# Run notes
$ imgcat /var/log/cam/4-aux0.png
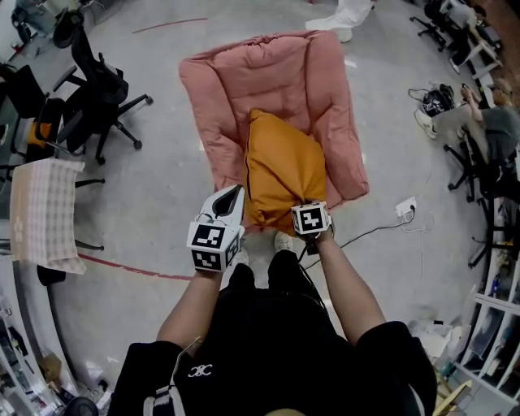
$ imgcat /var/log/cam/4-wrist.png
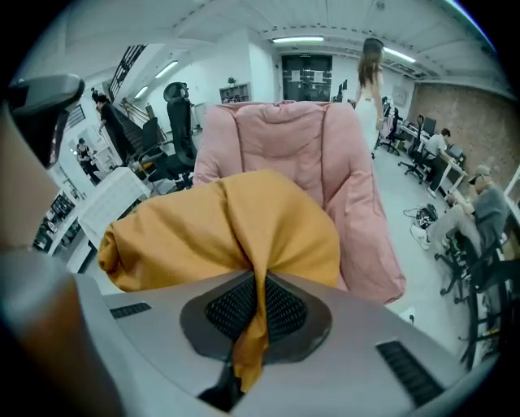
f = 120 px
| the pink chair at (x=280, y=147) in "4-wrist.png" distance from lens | 46 cm. |
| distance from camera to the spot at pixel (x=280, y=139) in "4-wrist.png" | 44 cm. |
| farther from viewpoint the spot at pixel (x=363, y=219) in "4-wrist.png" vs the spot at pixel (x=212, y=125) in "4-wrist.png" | The spot at pixel (x=212, y=125) in "4-wrist.png". |
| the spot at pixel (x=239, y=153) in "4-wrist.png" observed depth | 46 cm. |
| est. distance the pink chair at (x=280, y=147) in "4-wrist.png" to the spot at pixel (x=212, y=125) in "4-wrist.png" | 28 cm. |
